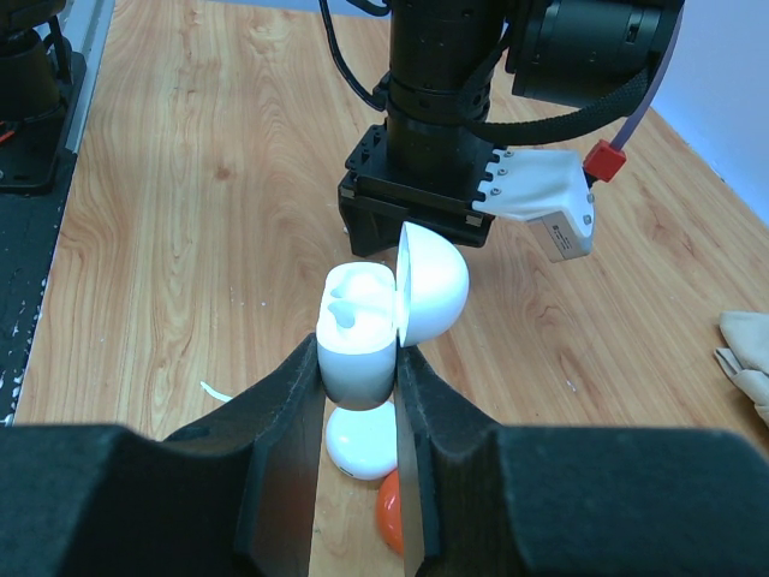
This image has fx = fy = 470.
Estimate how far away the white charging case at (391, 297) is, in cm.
12.3
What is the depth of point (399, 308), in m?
0.124
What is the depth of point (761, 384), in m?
0.335
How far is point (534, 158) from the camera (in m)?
0.280
